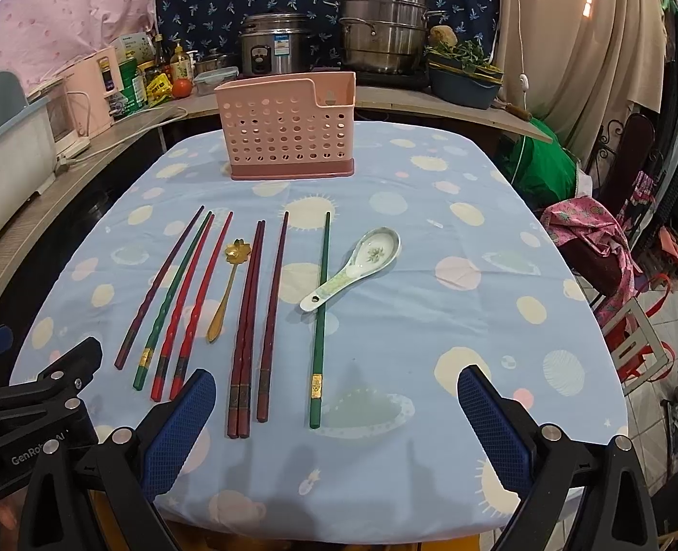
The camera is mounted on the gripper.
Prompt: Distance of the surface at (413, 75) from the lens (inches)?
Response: 30.5 in

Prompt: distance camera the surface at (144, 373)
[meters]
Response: 0.204 m

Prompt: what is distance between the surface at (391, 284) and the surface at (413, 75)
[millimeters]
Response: 837 mm

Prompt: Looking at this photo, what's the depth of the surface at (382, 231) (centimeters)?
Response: 30.5 cm

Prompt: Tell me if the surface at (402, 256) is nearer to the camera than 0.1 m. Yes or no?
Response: No

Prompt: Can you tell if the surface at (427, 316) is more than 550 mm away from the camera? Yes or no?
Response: No

